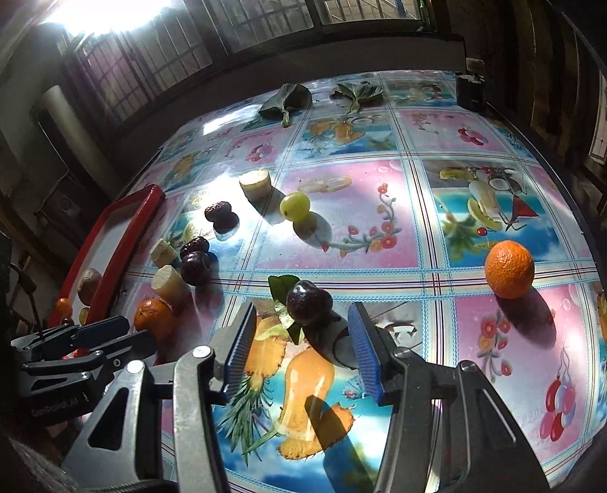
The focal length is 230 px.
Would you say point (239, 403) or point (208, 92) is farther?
point (208, 92)

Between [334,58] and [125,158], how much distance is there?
1813 mm

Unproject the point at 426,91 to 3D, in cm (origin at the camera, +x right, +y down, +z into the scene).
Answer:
(23.6, -29.9, 31.6)

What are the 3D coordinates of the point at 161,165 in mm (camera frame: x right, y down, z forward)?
(-329, -199, 455)

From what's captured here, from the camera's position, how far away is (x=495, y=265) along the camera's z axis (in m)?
0.098

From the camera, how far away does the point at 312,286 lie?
134 mm

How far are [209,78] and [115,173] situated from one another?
121.1 centimetres

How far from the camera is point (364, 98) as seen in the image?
32.5 cm

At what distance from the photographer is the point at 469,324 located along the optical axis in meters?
0.108

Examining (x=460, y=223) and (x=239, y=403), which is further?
(x=460, y=223)

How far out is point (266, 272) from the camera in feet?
0.584

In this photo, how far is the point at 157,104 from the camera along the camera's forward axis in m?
1.209

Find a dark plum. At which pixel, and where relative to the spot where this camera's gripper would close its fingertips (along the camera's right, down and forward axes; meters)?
(308, 302), offset (0.003, -0.007, 0.000)

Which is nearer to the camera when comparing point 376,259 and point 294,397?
point 294,397

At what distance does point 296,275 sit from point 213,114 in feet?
1.892

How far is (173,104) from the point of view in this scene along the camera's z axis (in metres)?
1.195

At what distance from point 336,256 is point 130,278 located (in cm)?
24.7

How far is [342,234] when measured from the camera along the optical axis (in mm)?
178

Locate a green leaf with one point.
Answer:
[283,288]
